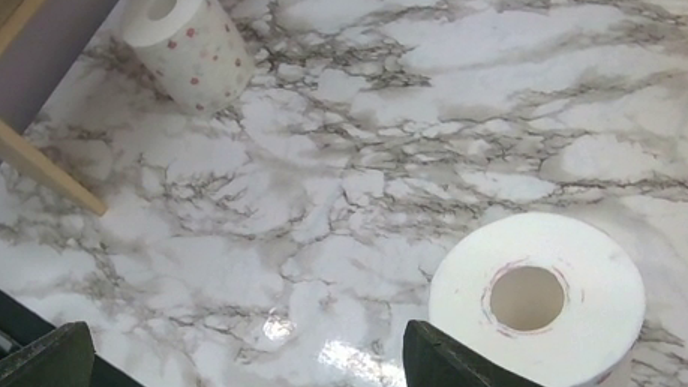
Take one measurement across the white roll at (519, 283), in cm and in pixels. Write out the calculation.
Actual size ≈ 10.4 cm
Edges: (450, 252), (635, 337)
Apparent size = √((635 - 450)² + (337 - 252)²) = 204 px
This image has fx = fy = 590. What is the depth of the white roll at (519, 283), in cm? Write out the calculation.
Depth = focal length · actual size / apparent size = 590 · 10.4 / 204 = 30.1 cm
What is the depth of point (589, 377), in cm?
28.9
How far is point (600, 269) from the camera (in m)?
0.310
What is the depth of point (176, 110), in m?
0.711
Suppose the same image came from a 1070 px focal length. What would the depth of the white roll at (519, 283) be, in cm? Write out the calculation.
Depth = focal length · actual size / apparent size = 1070 · 10.4 / 204 = 54.5 cm
